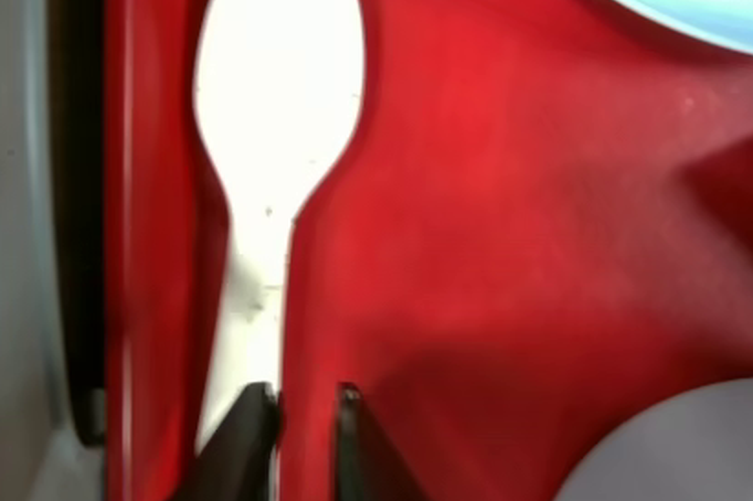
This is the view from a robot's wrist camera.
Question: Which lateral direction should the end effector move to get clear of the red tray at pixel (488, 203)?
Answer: left

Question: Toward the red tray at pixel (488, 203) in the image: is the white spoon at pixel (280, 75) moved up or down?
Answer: down

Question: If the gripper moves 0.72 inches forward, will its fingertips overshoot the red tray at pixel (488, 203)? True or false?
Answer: false

